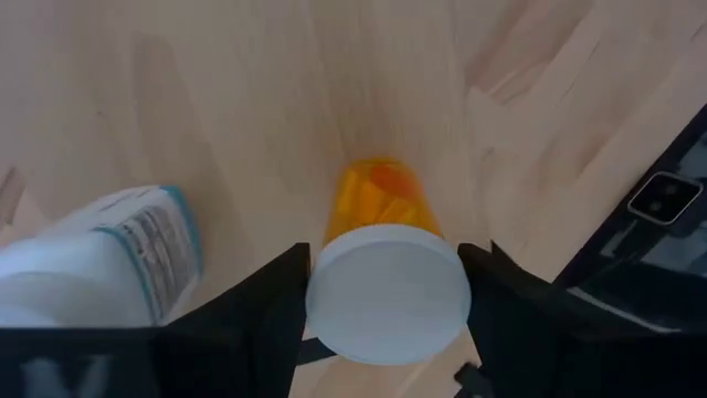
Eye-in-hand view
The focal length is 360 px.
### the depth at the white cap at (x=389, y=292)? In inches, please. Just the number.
3.6

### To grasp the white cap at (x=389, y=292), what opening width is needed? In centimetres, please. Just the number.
4.2

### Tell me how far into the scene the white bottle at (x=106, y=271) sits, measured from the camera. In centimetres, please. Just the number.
10.4

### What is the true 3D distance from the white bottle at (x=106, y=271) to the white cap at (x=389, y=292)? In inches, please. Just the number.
3.3

